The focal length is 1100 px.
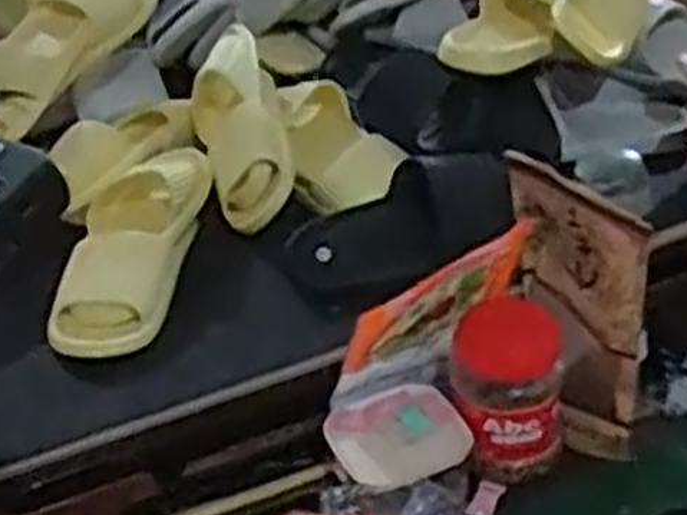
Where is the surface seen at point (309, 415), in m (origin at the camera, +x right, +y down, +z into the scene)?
(-0.030, 0.139, 0.961)

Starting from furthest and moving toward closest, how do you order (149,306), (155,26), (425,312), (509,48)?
(155,26)
(509,48)
(149,306)
(425,312)

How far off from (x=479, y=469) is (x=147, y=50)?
630 mm

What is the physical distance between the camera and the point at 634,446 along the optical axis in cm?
90.9

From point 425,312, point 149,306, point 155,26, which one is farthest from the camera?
point 155,26

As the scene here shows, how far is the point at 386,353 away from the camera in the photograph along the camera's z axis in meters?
0.875

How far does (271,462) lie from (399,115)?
0.371 metres

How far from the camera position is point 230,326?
3.287 ft

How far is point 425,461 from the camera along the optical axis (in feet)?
2.997

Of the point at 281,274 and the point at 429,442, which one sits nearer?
the point at 429,442

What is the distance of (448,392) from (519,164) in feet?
0.671

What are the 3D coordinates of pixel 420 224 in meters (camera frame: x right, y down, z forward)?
(0.070, -0.030, 0.992)

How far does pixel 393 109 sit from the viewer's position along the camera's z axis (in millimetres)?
1103

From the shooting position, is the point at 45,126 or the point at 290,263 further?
the point at 45,126

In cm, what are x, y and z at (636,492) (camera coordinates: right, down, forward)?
(22.9, 18.5, 86.6)

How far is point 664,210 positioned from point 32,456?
24.49 inches

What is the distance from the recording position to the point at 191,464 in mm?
910

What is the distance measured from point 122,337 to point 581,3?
1.863 ft

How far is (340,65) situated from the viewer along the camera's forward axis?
1248 mm

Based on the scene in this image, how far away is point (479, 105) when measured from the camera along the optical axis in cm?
110.6

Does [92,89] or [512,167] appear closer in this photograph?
[512,167]

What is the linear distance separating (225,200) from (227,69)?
0.152 metres

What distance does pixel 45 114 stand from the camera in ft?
3.755
